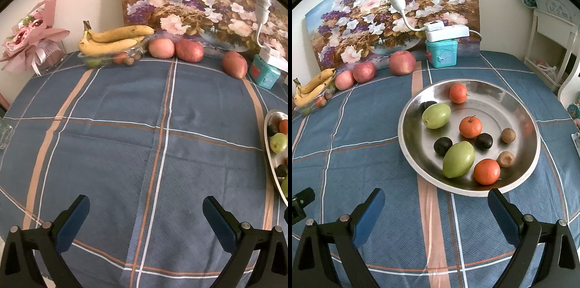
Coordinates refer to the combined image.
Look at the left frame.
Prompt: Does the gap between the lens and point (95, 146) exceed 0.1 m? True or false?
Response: True

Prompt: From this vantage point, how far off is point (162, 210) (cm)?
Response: 16.0 cm.

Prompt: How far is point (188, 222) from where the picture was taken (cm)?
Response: 14.9 cm from the camera.

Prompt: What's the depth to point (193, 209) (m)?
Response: Around 0.156 m.

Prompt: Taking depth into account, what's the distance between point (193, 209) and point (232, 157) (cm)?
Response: The distance is about 10.4 cm.

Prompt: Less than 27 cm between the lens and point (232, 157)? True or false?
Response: True

